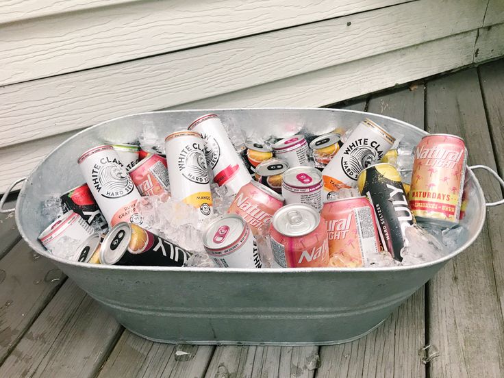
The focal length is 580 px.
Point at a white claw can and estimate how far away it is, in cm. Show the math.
Location: (189, 170)
Endpoints: (179, 131), (201, 218)
Apparent span = √((201 − 179)² + (218 − 131)²) = 90 px
Actual span ≈ 12.8 cm
Distance from the camera = focal length × actual span ÷ apparent span = 580 × 12.8 ÷ 90 = 82.5 cm
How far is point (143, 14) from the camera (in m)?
1.01
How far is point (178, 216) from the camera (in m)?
0.80
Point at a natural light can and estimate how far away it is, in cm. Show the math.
Location: (438, 179)
Endpoints: (434, 222), (442, 134)
Apparent span = √((442 − 434)² + (222 − 134)²) = 88 px
Actual span ≈ 11.6 cm
Distance from the camera = focal length × actual span ÷ apparent span = 580 × 11.6 ÷ 88 = 76.5 cm
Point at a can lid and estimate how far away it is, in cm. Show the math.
Location: (296, 220)
Endpoints: (272, 222), (320, 218)
Apparent span = √((320 − 272)² + (222 − 218)²) = 48 px
Actual span ≈ 5.7 cm
Distance from the camera = focal length × actual span ÷ apparent span = 580 × 5.7 ÷ 48 = 68.9 cm
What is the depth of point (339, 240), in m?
0.73
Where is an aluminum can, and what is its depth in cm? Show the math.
Location: (387, 205)
Endpoints: (376, 164), (402, 259)
Apparent span = √((402 − 376)² + (259 − 164)²) = 98 px
Actual span ≈ 12.8 cm
Distance from the camera = focal length × actual span ÷ apparent span = 580 × 12.8 ÷ 98 = 75.8 cm
